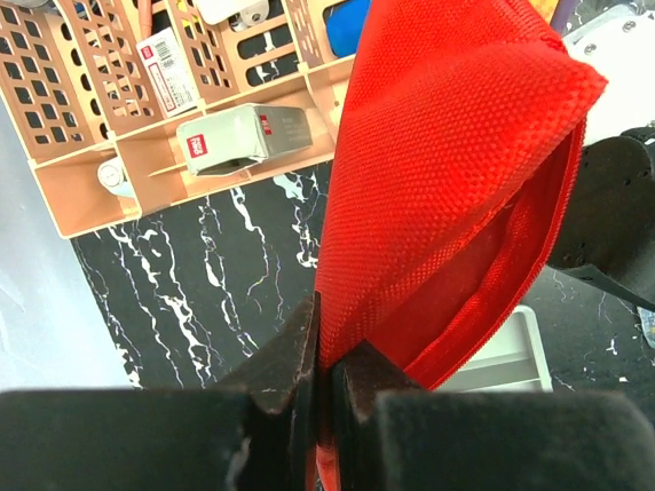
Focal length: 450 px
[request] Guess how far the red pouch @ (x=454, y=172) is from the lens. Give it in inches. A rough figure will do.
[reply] roughly 3 in
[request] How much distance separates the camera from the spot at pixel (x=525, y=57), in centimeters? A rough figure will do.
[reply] roughly 8 cm
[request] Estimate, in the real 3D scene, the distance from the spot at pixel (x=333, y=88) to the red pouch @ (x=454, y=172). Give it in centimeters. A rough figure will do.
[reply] roughly 33 cm
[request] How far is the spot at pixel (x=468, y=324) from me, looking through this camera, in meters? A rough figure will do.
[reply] roughly 0.13 m
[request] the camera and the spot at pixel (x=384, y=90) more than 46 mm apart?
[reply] yes
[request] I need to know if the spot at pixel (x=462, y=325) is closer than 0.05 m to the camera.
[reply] no
